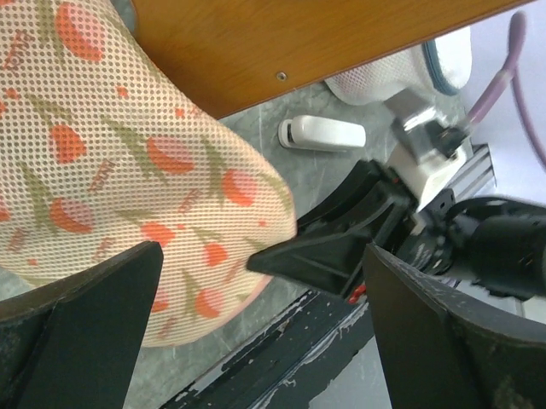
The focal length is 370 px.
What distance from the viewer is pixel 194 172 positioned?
0.755 feet

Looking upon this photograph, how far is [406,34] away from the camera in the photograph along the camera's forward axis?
14.2cm

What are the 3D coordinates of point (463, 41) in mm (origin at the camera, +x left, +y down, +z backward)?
(-207, -177, -394)

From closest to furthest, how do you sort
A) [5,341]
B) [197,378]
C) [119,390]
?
1. [5,341]
2. [119,390]
3. [197,378]

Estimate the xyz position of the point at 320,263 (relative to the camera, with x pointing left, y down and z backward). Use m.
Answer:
(-0.036, 0.045, -0.280)

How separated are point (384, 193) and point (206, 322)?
167mm

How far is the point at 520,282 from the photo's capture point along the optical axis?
23.6cm

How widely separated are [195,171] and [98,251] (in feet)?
0.27

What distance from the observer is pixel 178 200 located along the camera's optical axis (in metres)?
0.24

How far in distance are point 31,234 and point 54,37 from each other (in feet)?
0.36

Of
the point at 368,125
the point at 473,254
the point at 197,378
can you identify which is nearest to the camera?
the point at 473,254

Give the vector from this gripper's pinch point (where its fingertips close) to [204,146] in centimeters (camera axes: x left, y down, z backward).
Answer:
(3.6, -5.3, -7.3)

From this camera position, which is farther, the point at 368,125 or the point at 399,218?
the point at 368,125

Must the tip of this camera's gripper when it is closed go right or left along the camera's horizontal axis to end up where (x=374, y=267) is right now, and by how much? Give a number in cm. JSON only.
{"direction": "right", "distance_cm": 4.1}

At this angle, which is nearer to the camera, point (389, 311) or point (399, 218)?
point (389, 311)

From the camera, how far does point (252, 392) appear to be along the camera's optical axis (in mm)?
362

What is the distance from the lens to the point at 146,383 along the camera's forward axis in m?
0.30

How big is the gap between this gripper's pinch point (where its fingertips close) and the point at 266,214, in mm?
110

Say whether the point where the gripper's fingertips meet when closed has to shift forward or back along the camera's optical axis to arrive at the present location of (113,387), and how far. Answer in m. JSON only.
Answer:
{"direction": "back", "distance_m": 0.042}

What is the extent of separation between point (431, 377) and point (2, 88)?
0.720 feet

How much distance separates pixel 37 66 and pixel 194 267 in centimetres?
15.3

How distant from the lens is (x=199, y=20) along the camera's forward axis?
0.583ft

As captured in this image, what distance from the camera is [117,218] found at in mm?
229

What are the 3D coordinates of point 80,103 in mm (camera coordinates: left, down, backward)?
(101, -53, -193)

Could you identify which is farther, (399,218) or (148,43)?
(399,218)

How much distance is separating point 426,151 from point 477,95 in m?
0.56

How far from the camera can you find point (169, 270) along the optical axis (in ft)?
0.85
